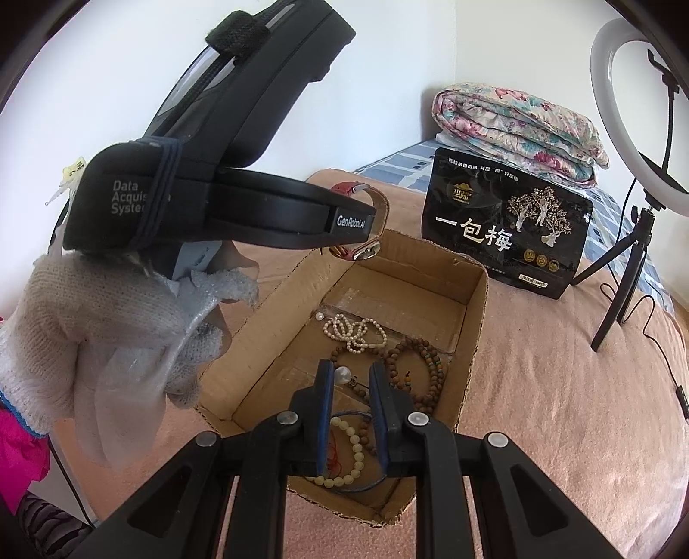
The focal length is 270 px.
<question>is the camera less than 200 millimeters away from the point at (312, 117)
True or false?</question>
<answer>False</answer>
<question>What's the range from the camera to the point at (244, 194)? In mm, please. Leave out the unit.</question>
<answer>62</answer>
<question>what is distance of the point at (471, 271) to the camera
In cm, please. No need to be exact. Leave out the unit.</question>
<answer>26</answer>
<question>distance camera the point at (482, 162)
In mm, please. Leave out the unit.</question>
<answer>278</answer>
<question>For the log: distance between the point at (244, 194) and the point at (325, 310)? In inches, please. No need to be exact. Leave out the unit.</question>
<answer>9</answer>
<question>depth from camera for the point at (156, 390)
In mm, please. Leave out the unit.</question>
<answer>81</answer>
